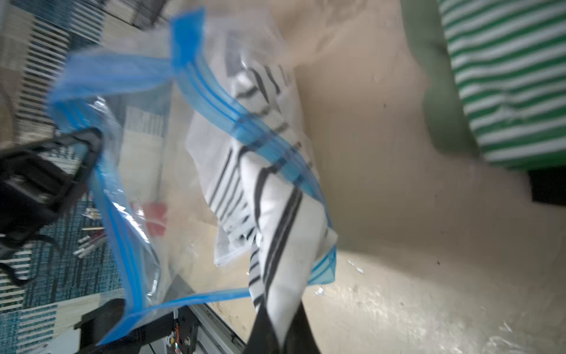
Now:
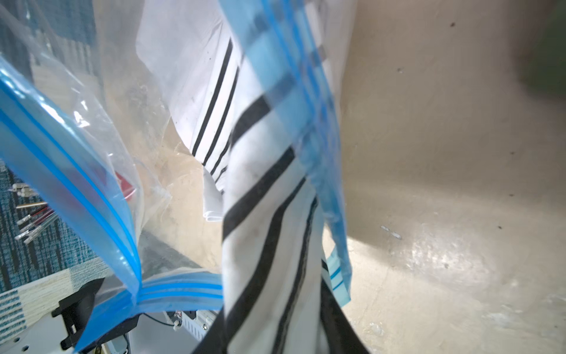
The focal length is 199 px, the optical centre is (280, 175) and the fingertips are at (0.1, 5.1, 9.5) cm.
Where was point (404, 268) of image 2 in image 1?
[368, 305]
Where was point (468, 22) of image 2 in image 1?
[395, 105]
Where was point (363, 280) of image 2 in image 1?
[335, 317]
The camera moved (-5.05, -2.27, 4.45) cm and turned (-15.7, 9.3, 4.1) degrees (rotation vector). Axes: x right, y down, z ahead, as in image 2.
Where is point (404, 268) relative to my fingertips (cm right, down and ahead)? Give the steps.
Match in image 1: (368, 305)
Lens distortion: small
Without the rotation = (368, 305) rotated by (15.7, -9.3, -4.1) degrees = (330, 229)
Parallax in x = 330 - 404 = -74 px
Pixels from centre = 330 - 280 = 50 px
Depth = (focal length × move right - pixels from centre × move ahead) / parallax = (199 × (-5.05) - 50 × 4.45) / (-74) = (-1004.95 - 222.5) / (-74) = -1227.45 / (-74) = 16.6 cm
Right of the camera ≈ 10.4 cm
Down from the camera ≈ 7.2 cm
From the fingertips = (right, down, depth) - fingertips = (10.4, 7.2, 16.6) - (0.1, 5.1, 9.5) = (10.3, 2.1, 7.1) cm
Would the fingertips close on that exact spot? no
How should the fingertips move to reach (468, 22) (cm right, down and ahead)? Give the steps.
Match in image 1: (395, 105)
Lens distortion: small
Without the rotation = (395, 105) rotated by (15.7, -9.3, -4.1) degrees = (361, 36)
Parallax in x = 361 - 468 = -107 px
Pixels from centre = 361 - 280 = 81 px
Depth = (focal length × move right - pixels from centre × move ahead) / parallax = (199 × (-5.05) - 81 × 4.45) / (-107) = (-1004.95 - 360.45) / (-107) = -1365.4 / (-107) = 12.8 cm
Right of the camera ≈ 12.2 cm
Down from the camera ≈ -9.2 cm
From the fingertips = (right, down, depth) - fingertips = (12.2, -9.2, 12.8) - (0.1, 5.1, 9.5) = (12.1, -14.3, 3.3) cm
Would the fingertips close on that exact spot? no
